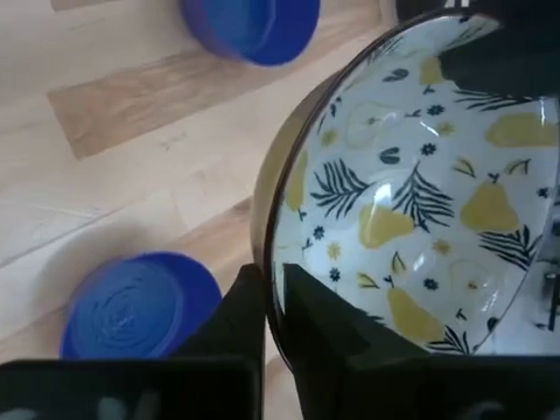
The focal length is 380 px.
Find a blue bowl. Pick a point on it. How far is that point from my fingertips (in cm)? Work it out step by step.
Where the fingertips would meet: pixel (273, 277), depth: about 10.9 cm
Blue bowl: pixel (254, 30), depth: about 30.6 cm
Forward = object depth - fingertip depth = 30.6 - 10.9 = 19.7 cm
Right of the fingertips: about 0.4 cm
Down from the fingertips: about -16.5 cm
Total distance = sqrt(forward^2 + right^2 + down^2) = sqrt(19.7^2 + 0.4^2 + (-16.5)^2) = 25.7 cm
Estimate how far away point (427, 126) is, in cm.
13.7
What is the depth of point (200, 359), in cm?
3.7
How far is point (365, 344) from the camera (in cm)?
6.2
